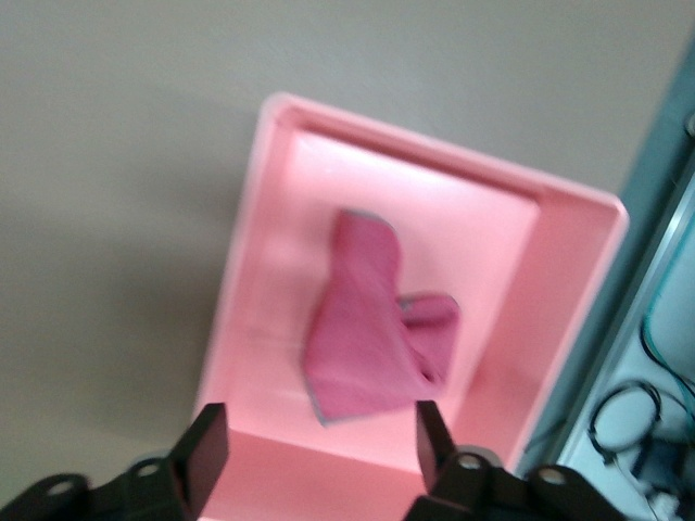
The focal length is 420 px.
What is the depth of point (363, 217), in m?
0.36
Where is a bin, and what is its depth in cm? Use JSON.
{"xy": [478, 239], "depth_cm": 37.6}
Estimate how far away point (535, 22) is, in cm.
33.4
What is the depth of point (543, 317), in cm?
33.7
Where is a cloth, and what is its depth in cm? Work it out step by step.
Pixel: (375, 321)
Opposite edges: (316, 311), (454, 346)
Apparent span = sqrt((454 - 316)^2 + (346 - 311)^2) = 142 px
Actual span: about 13.1 cm
Distance from the camera = focal length * actual span / apparent span = 420 * 13.1 / 142 = 38.7 cm
